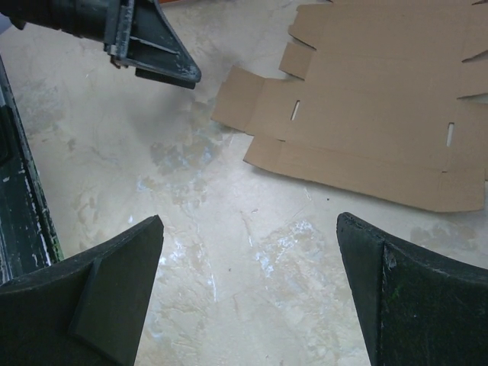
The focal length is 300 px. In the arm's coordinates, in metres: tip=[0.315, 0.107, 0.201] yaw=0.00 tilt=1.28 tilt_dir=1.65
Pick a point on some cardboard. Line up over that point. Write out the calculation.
Cardboard: pixel (392, 72)
Where the gripper would land: (294, 265)
Offset right in the picture: about 0.135 m
Offset up in the picture: about 0.228 m
Picture right, in the arm's axes = (cos(yaw), sin(yaw)) = (cos(0.00), sin(0.00)) = (1.000, 0.000)
Picture up, in the arm's axes = (-sin(yaw), cos(yaw)) = (0.000, 1.000)
Move = offset right * picture right + offset up * picture up = 0.135 * (1.000, 0.000) + 0.228 * (0.000, 1.000) = (0.135, 0.228) m
Goal = tip + move = (0.315, 0.107) + (0.135, 0.228) = (0.450, 0.335) m
Length of the move = sqrt(0.135^2 + 0.228^2) = 0.265 m
Lined up to begin with (within 0.02 m)? 0.265 >= 0.02, so no
